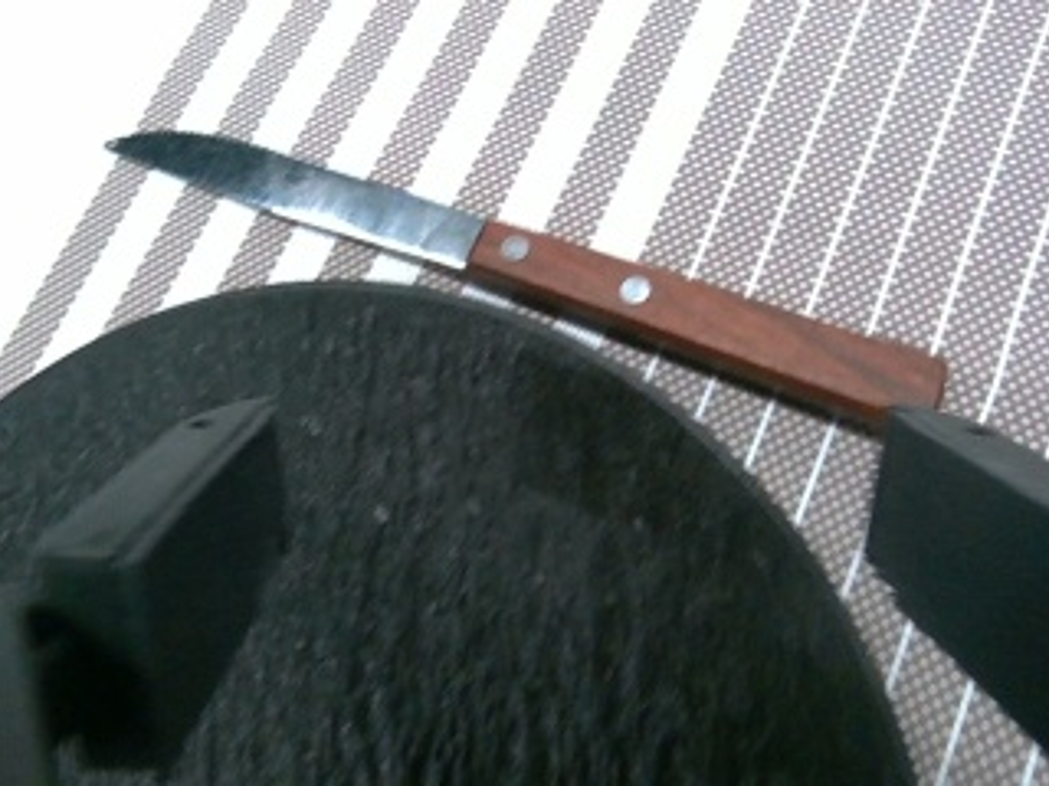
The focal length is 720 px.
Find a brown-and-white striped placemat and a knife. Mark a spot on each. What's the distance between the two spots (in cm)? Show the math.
Brown-and-white striped placemat: at (906, 165), depth ≈ 15.6 cm
Knife: at (844, 371), depth ≈ 13.6 cm
Difference in the image plane ≈ 5.2 cm
Depth difference = 15.6 - 13.6 = 2.0 cm
Total distance = √(difference in the image plane² + depth difference²) = √(5.2² + 2.0²) = 5.6 cm
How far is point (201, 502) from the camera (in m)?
0.07
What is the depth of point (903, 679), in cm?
13.3
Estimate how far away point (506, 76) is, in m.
0.17
